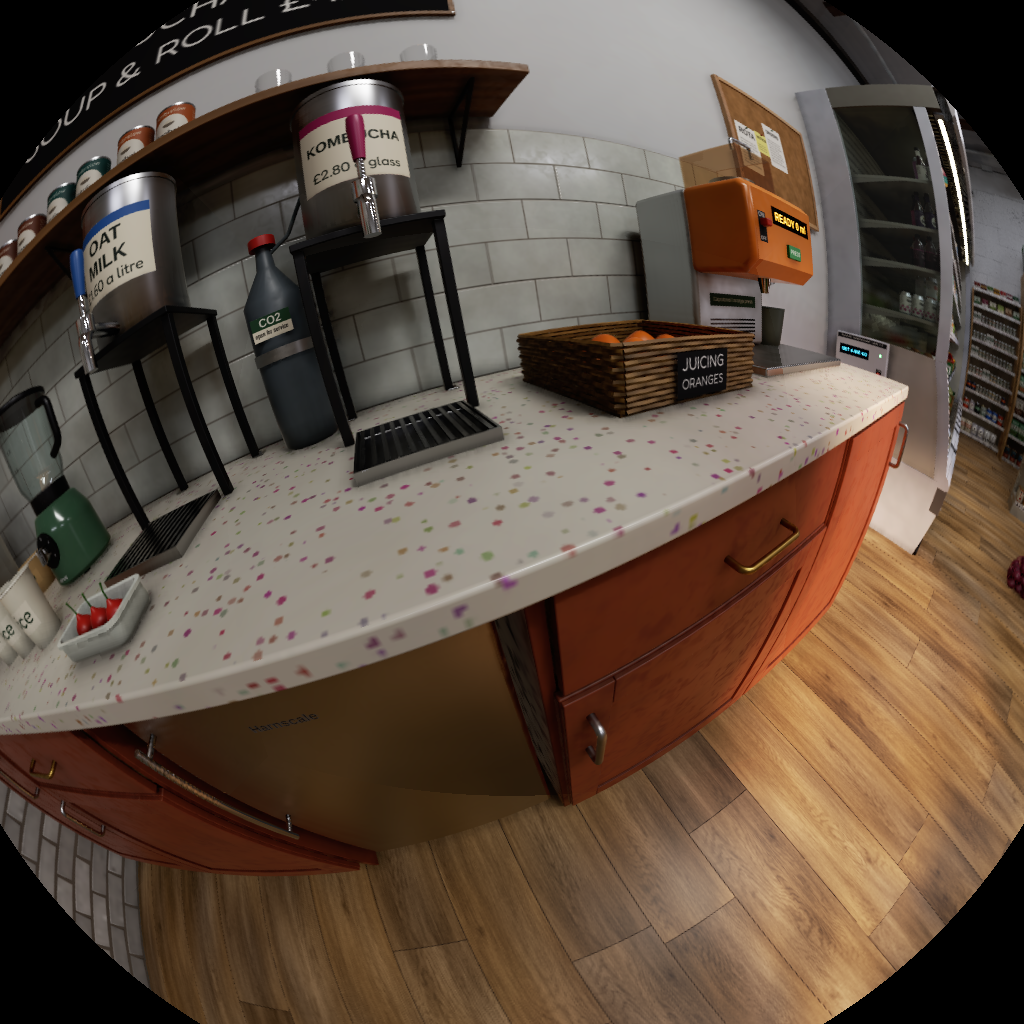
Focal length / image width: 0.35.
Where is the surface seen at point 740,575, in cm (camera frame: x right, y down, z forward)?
(28.0, 7.8, 37.8)

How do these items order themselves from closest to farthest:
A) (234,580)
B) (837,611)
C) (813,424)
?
(234,580)
(813,424)
(837,611)

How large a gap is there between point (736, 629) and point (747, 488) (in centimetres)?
30.8

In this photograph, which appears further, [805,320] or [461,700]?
[805,320]

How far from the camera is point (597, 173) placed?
591 mm

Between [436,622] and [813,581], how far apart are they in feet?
2.581

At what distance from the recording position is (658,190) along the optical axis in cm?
65.0

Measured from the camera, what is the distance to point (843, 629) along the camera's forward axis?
90.6 cm

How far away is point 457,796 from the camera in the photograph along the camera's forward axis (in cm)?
49.9

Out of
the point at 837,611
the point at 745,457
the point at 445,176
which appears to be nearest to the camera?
the point at 745,457

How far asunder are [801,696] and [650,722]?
0.769 meters

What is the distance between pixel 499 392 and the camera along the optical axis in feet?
1.972

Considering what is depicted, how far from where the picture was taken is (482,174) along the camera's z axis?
52.8 cm

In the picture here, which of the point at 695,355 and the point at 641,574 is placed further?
the point at 695,355

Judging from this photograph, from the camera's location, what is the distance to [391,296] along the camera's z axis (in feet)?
1.989

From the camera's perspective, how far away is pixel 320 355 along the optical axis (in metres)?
0.417

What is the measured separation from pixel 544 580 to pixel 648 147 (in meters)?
1.163

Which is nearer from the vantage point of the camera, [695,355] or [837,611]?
[695,355]

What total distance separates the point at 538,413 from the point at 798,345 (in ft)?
5.078

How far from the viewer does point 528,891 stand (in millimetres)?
523

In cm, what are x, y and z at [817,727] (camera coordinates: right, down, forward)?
(92.7, 65.4, 67.4)

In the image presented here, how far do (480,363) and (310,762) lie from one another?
0.782 metres

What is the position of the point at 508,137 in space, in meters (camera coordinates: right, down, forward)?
(-0.008, -0.829, 0.491)
